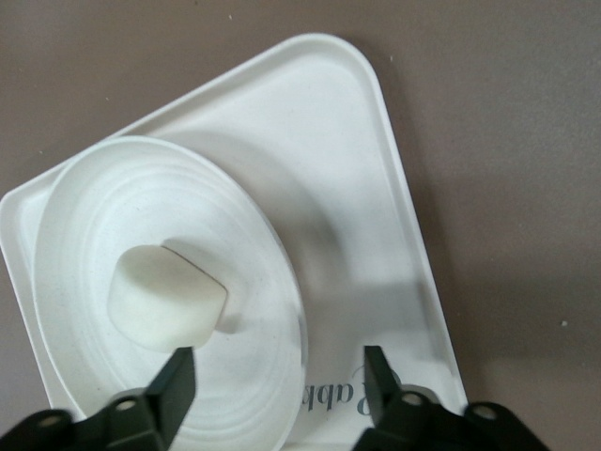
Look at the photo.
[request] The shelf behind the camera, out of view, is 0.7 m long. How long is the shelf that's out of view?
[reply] 0.7 m
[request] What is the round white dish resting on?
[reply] a white rectangular tray
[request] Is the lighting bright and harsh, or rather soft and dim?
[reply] rather soft and dim
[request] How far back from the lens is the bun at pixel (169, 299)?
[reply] Depth: 184 millimeters.
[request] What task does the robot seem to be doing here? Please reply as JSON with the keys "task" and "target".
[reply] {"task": "picking up or placing an object", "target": "small white rounded object on the dish"}
